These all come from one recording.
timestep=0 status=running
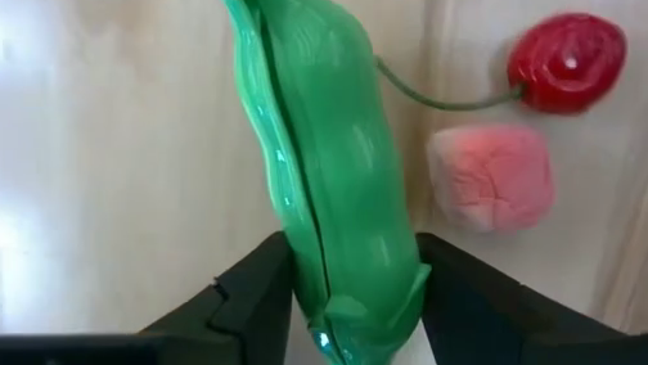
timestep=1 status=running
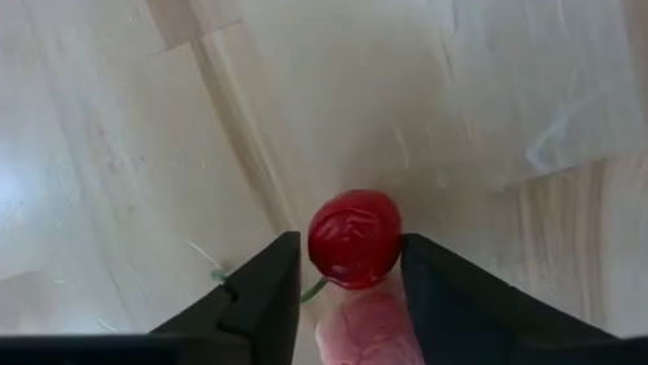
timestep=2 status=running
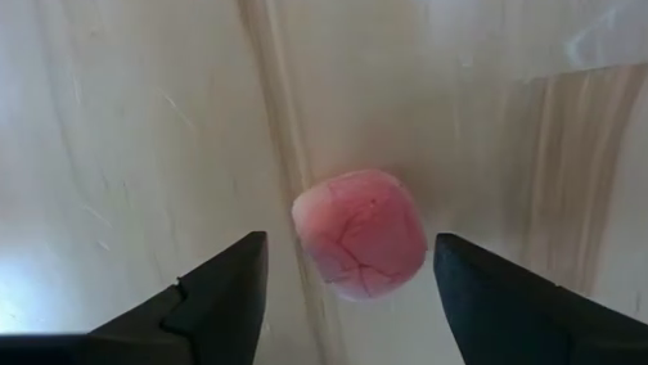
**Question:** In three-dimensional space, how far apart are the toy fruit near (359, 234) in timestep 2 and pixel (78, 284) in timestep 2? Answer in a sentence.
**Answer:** I'd say 11.6 centimetres.

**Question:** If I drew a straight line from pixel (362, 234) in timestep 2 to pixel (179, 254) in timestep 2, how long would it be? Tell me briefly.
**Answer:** About 7.9 centimetres apart.

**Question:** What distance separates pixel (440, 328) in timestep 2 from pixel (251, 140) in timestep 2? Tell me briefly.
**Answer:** Estimated: 8.9 centimetres.

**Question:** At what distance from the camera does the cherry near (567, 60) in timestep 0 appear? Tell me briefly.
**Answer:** 10.4 centimetres.

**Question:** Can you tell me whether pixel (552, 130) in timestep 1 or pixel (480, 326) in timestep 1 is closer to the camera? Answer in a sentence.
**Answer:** Pixel (480, 326) in timestep 1 is nearer the lens.

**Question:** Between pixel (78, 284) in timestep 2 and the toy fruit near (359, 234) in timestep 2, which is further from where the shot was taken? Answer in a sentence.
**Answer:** Pixel (78, 284) in timestep 2 is deeper.

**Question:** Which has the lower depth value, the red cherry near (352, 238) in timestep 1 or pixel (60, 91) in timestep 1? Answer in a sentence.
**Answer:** Pretty sure it's the red cherry near (352, 238) in timestep 1.

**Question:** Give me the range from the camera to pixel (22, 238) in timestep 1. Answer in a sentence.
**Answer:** It's 14.7 centimetres away.

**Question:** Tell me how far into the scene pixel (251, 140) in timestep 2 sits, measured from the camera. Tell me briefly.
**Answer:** Close to 13.3 centimetres.

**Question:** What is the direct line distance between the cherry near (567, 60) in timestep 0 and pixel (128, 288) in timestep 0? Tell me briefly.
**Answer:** Estimated: 16.6 centimetres.

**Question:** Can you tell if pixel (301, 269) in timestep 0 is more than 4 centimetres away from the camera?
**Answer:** Yes.

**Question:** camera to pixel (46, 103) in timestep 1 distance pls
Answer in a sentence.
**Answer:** The camera is 13.4 centimetres from pixel (46, 103) in timestep 1.

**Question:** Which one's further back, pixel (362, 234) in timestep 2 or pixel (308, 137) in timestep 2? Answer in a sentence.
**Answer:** Pixel (308, 137) in timestep 2 is further away.

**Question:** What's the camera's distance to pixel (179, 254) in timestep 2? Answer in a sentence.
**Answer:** I'd estimate 14.4 centimetres.

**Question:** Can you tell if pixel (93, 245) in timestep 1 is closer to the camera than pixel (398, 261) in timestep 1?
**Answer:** No.

